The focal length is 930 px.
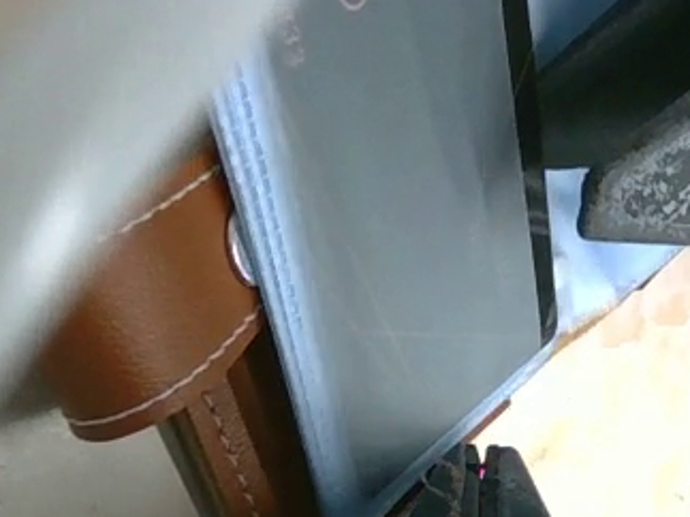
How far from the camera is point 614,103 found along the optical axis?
0.151 m

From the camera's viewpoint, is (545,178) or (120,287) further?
(545,178)

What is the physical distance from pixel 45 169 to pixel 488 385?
8.1 cm

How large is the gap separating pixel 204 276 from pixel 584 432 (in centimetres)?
10.2

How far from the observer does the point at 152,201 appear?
10.7 cm

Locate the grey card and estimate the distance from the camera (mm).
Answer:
(394, 221), 133 mm

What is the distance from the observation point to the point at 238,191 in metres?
0.113

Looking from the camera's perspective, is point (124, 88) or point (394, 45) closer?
point (124, 88)

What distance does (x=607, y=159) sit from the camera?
127 millimetres

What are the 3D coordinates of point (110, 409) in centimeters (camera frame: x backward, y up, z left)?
(-10.2, -1.6, 2.5)

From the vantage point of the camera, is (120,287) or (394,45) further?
(394,45)

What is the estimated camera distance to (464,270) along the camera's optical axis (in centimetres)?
14.5

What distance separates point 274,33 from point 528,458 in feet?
0.303

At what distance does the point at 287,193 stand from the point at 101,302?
28 millimetres

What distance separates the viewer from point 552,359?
0.171m

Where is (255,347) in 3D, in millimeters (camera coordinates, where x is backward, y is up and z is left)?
(-119, -11, 11)

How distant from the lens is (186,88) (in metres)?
0.109

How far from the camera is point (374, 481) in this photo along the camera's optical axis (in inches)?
5.27
